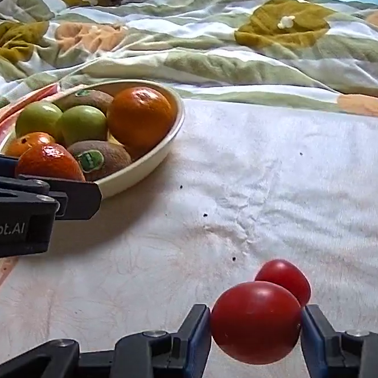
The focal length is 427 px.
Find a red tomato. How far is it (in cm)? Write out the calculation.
Pixel: (256, 323)
Endpoints: (255, 281), (255, 364)
Size in pixels = 364 - 281 = 83 px
Actual size: about 2.7 cm
Distance = focal length * actual size / size in pixels = 427 * 2.7 / 83 = 13.9 cm
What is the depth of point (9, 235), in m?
0.114
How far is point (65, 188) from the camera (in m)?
0.168
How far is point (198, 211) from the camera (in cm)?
33.7
